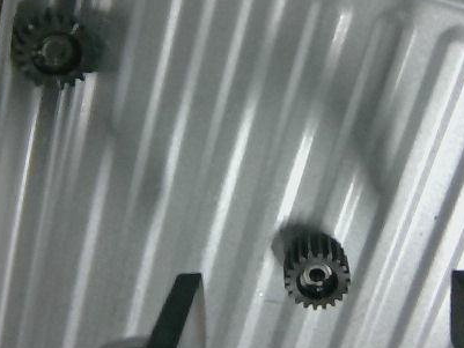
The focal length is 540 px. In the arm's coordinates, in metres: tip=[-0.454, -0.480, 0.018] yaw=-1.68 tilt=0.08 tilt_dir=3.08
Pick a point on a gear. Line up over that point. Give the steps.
Gear: at (315, 264)
Where the gripper would land: (322, 271)
Offset right in the image ≈ -0.002 m
Offset up in the image ≈ 0.003 m
Image right, in the arm's axes = (cos(yaw), sin(yaw)) = (cos(-1.68), sin(-1.68)) = (-0.109, -0.994)
Image up, in the arm's axes = (-sin(yaw), cos(yaw)) = (0.994, -0.109)
Move = offset right × image right + offset up × image up = -0.002 × (-0.109, -0.994) + 0.003 × (0.994, -0.109) = (0.003, 0.002) m
Goal = tip + move = (-0.454, -0.480) + (0.003, 0.002) = (-0.451, -0.478) m
Distance to move = √(0.003² + 0.002²) = 0.004 m
Lined up before the move (within 0.02 m)? 0.004 < 0.02, so yes
